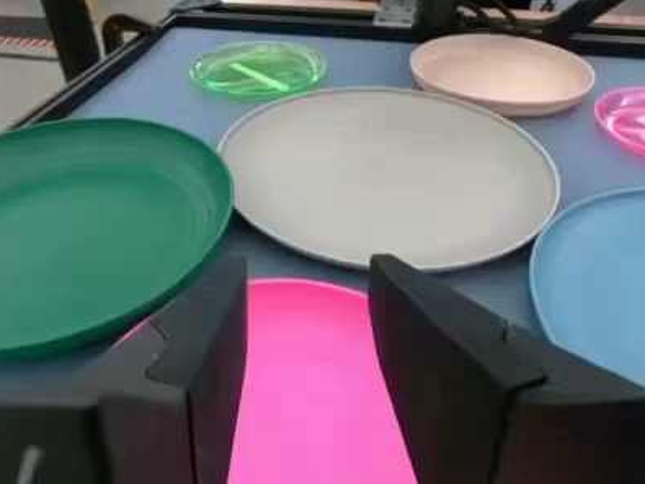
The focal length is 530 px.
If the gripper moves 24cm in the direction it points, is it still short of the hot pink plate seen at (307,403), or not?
No
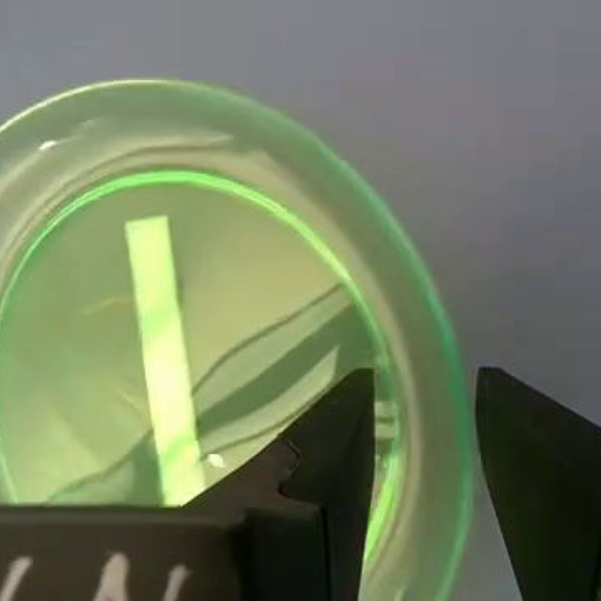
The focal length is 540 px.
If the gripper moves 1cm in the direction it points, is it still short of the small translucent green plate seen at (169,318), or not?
Yes
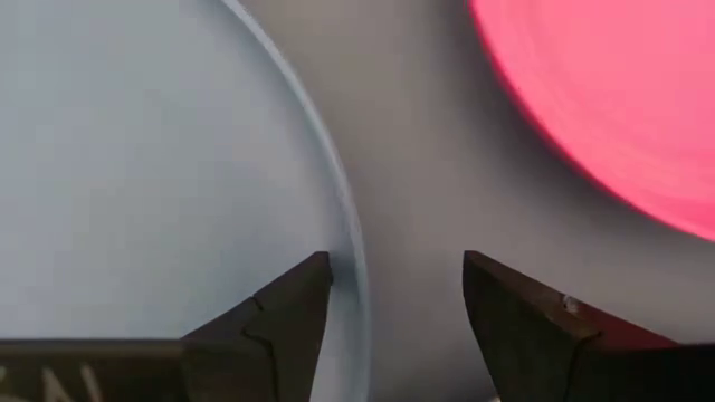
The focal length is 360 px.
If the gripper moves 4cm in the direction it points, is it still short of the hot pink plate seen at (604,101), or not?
No
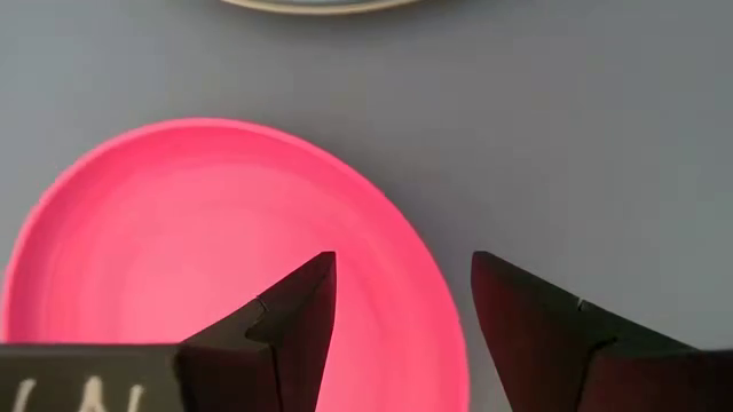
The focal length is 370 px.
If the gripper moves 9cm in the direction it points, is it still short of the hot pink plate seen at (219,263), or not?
No
